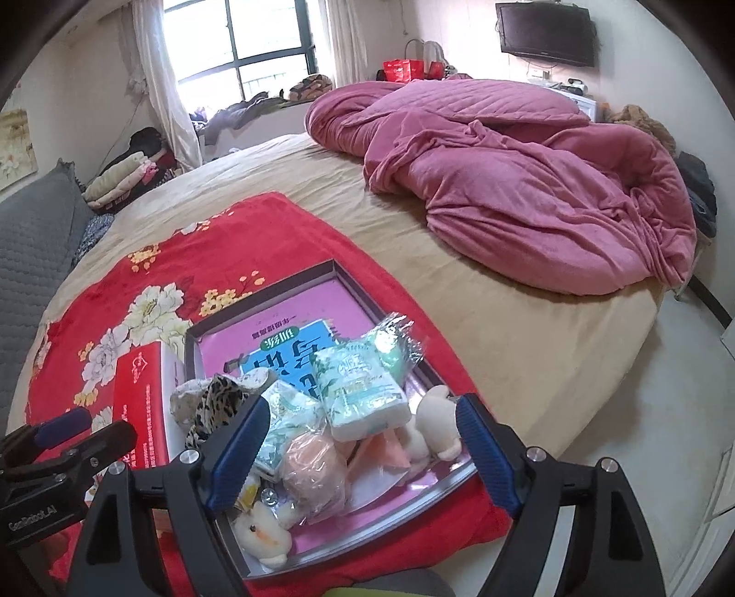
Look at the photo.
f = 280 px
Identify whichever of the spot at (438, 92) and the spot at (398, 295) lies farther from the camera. the spot at (438, 92)
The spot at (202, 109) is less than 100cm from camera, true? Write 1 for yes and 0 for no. 0
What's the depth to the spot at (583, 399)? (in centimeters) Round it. 25cm
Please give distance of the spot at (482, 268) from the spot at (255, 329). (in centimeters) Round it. 32cm
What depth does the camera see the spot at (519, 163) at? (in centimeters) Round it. 33cm
